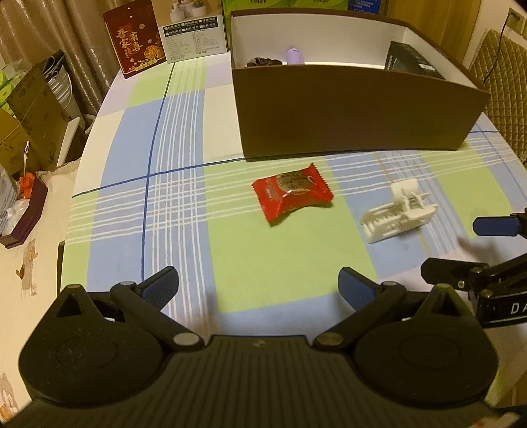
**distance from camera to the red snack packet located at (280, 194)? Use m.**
~0.230m

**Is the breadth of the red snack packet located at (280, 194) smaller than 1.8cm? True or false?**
false

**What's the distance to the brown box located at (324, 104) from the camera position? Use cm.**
~21.9cm

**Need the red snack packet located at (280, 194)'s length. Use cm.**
~7.0cm

